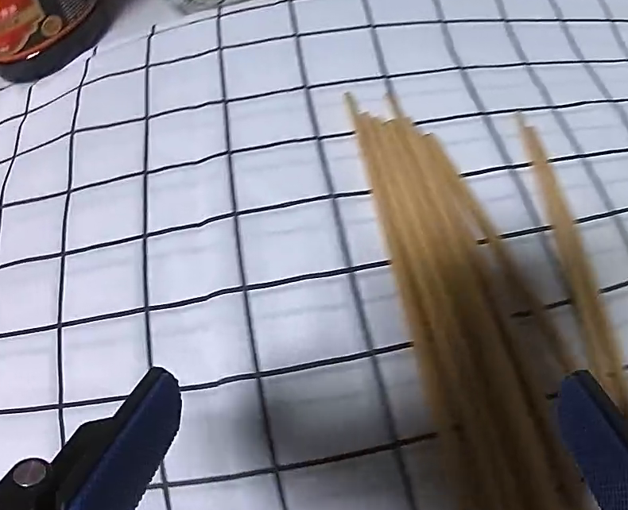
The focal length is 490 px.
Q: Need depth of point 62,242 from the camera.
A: Roughly 23.2 centimetres.
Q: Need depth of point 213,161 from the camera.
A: Roughly 24.9 centimetres.
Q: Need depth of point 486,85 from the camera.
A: Roughly 26.7 centimetres.
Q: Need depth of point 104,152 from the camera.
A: Roughly 25.6 centimetres.
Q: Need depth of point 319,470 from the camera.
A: Roughly 17.5 centimetres.
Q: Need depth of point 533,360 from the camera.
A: Roughly 18.9 centimetres.
